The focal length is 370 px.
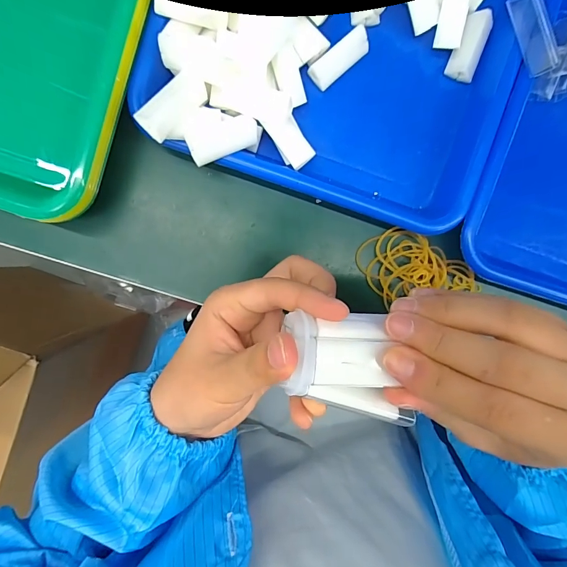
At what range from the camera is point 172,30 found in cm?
24.1

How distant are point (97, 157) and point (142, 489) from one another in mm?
200

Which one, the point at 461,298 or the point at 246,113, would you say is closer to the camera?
the point at 461,298

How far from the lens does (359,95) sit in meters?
0.283

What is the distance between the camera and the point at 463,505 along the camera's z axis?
0.731 feet

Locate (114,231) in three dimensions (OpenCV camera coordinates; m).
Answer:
(-0.127, -0.039, 0.280)

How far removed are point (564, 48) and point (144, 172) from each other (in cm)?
32.2

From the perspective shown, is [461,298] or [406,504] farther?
[406,504]

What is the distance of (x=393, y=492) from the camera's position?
0.847 ft

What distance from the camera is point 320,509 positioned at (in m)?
0.235

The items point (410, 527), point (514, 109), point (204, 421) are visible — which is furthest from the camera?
point (514, 109)

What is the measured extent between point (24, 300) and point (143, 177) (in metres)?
0.592

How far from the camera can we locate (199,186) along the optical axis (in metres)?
0.279

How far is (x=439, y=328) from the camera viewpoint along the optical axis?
0.157 meters

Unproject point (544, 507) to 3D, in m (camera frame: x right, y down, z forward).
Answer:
(0.146, 0.125, 0.208)

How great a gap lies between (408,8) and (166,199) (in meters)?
0.220

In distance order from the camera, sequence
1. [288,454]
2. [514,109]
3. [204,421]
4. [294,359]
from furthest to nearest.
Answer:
[288,454] > [514,109] > [204,421] > [294,359]

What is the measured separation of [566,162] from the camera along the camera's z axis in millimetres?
298

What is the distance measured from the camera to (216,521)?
21.2 centimetres

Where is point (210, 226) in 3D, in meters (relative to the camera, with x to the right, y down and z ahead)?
(-0.056, -0.043, 0.285)

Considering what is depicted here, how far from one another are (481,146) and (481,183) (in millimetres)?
27

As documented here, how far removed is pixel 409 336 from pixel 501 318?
3.7 centimetres
